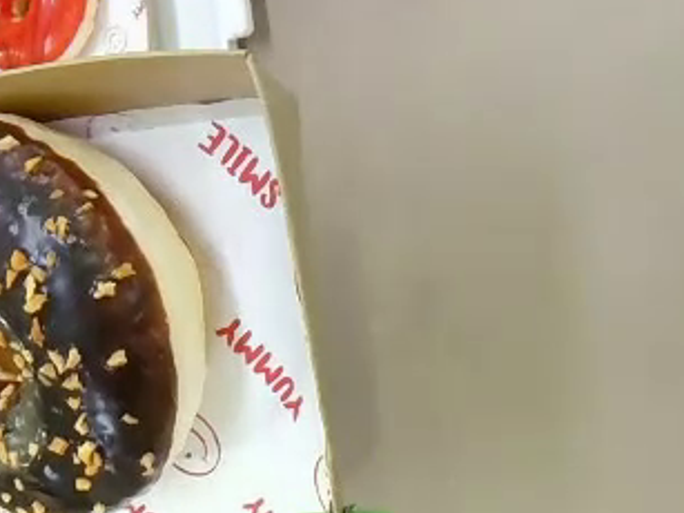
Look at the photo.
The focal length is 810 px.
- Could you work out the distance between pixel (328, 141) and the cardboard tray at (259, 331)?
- Between pixel (328, 141) and the cardboard tray at (259, 331), the distance is 27.7 cm.
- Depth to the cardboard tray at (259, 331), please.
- The cardboard tray at (259, 331) is at a depth of 17.5 cm.
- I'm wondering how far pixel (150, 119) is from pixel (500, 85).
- The actual distance between pixel (500, 85) and pixel (150, 119) is close to 26.8 cm.
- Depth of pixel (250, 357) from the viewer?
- The camera sees pixel (250, 357) at a depth of 17.6 cm.
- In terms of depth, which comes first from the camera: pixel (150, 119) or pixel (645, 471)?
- Pixel (150, 119) and pixel (645, 471) differ in depth, and the closer of them is pixel (150, 119).
